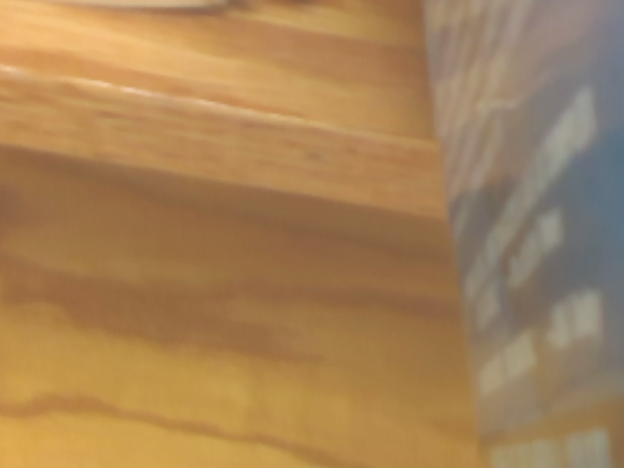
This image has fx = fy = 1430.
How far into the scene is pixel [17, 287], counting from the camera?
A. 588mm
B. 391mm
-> A
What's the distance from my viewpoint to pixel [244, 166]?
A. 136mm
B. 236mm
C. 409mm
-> B
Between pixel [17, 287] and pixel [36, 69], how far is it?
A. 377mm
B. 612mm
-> A
